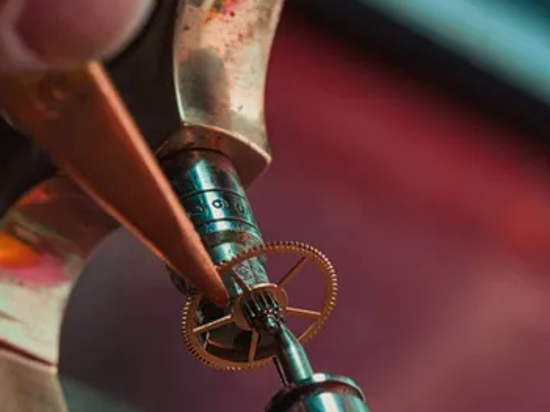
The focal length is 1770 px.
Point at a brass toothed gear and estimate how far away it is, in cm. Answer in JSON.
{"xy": [234, 323], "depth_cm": 12.5}
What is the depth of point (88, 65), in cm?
10.2
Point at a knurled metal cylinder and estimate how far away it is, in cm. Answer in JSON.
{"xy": [217, 209], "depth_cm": 12.7}
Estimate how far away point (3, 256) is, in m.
0.147
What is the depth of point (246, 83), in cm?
13.8
